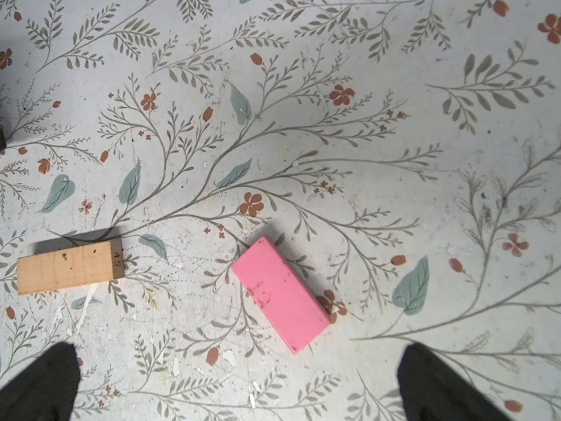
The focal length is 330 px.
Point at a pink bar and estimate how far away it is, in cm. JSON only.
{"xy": [279, 293], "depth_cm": 19.7}
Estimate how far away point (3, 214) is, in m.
0.26
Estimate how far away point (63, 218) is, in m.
0.25
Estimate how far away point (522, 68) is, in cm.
20.0
